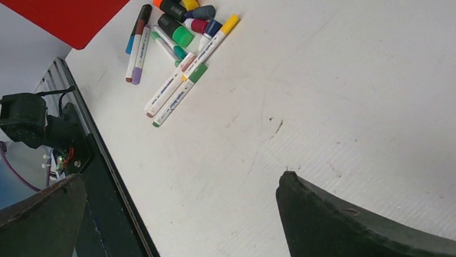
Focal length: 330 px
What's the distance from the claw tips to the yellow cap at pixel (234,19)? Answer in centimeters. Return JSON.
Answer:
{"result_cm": 38.8}
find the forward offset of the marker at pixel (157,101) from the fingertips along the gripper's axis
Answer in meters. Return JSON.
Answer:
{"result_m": 0.306}
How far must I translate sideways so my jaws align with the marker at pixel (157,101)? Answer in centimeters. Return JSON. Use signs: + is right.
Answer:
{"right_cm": -4.1}
